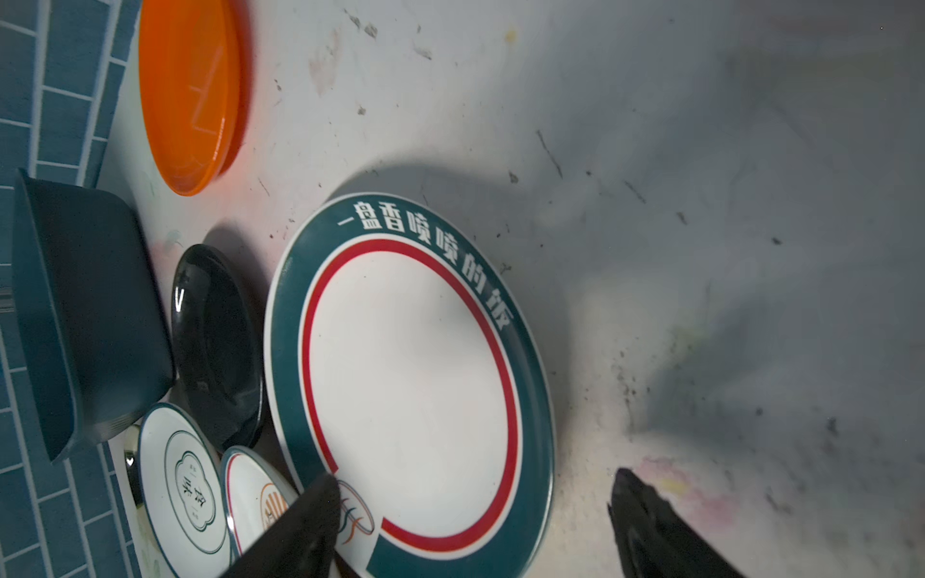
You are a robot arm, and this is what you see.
1. What direction should the gripper shift laterally to get closer to the black plate located at column 213, row 328? Answer in JSON.
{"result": "left"}
2. Is the teal-banded plate located at column 406, row 378 positioned on the right or on the left of the black plate located at column 213, row 328, as seen in the image? Answer in JSON.
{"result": "right"}
3. To get to the dark teal plastic bin located at column 85, row 294, must the teal-banded plate located at column 406, row 378 move right or left in the picture? Answer in JSON.
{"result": "left"}
4. If someone dragged the teal-banded plate located at column 406, row 378 to the dark teal plastic bin located at column 85, row 294, would that drag bring the object closer to the camera or farther from it? Answer in JSON.
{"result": "farther"}
5. From where the camera sits, is the teal-banded plate located at column 406, row 378 closer or farther than the black plate located at column 213, row 328? Answer in JSON.
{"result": "closer"}
